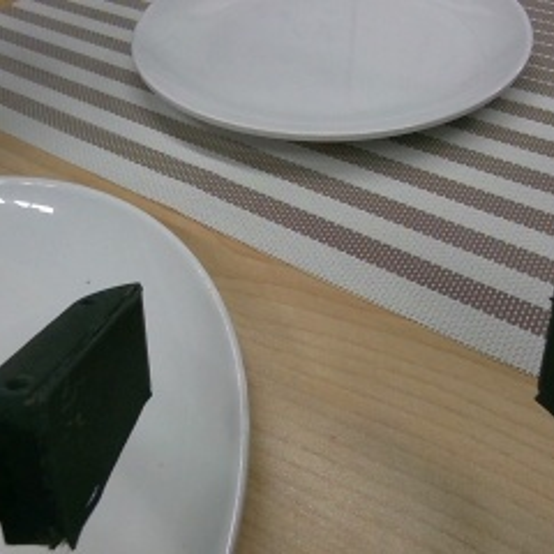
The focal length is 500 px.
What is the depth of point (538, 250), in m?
0.18
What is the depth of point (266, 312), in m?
0.17
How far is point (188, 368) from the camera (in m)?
0.14
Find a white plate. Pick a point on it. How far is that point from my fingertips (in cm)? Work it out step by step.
Where the fingertips would meet: pixel (340, 315), depth ~ 11.2 cm
White plate: pixel (303, 70), depth ~ 25.6 cm
Ahead = object depth - fingertip depth = 25.6 - 11.2 = 14.4 cm
Right of the fingertips ~ -0.7 cm
Down from the fingertips ~ -11.5 cm
Total distance = sqrt(ahead**2 + right**2 + down**2) = sqrt(14.4**2 + (-0.7)**2 + (-11.5)**2) = 18.4 cm
